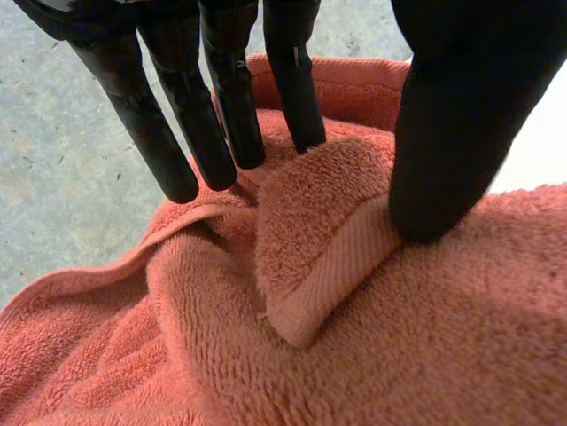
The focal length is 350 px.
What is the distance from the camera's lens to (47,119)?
407mm

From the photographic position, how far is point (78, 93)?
0.418 metres

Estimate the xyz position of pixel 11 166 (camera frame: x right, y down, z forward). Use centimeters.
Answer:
(-31.4, -5.7, 39.6)

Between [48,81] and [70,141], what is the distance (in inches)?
2.81

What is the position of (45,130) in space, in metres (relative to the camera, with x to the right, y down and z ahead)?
(-0.282, -0.100, 0.407)

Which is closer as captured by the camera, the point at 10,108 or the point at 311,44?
the point at 10,108

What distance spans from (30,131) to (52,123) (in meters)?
0.025

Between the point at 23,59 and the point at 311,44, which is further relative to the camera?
the point at 311,44

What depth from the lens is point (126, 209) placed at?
450mm

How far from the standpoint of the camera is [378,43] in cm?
60.0

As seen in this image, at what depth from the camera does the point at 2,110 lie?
389 millimetres

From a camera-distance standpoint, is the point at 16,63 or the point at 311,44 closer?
the point at 16,63

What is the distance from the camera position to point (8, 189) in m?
0.397

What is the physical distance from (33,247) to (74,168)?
0.106 meters

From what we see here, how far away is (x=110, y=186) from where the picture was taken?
0.441m

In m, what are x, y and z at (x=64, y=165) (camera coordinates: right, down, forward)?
(-0.267, -0.061, 0.418)

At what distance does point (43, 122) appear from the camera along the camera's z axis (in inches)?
15.98

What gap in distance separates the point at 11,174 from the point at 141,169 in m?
0.140

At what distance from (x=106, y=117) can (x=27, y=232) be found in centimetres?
16.7

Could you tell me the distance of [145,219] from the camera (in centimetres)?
46.1

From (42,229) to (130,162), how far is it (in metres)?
0.129
